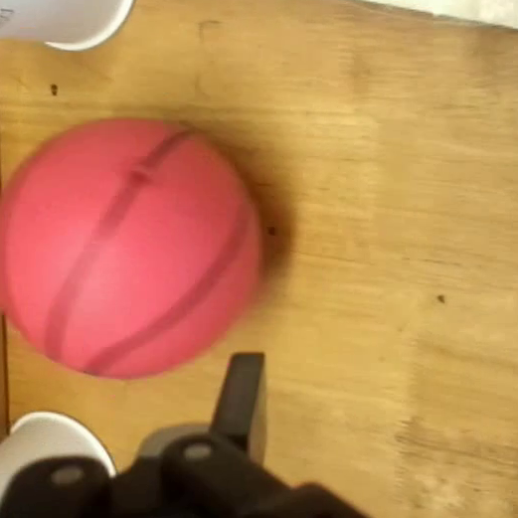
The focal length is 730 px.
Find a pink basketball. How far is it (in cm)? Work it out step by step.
Pixel: (125, 222)
Opposite edges: (27, 340), (220, 157)
Span in pixels = sqrt((220 - 27)^2 + (340 - 157)^2) = 266 px
Physical span ≈ 11.1 cm
Depth = focal length * physical span / span in pixels = 730 * 11.1 / 266 = 30.5 cm
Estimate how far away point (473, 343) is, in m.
0.356
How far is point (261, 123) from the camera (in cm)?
35.8
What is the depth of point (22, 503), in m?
0.101
